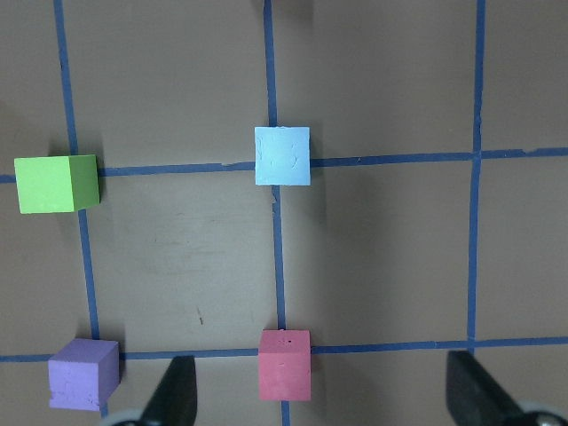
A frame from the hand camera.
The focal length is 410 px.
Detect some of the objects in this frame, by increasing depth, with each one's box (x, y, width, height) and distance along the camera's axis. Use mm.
- green cube: [14, 154, 85, 60]; 446 mm
- light blue cube: [255, 127, 56, 58]; 451 mm
- pink cube: [258, 330, 53, 71]; 481 mm
- purple cube: [48, 339, 71, 72]; 486 mm

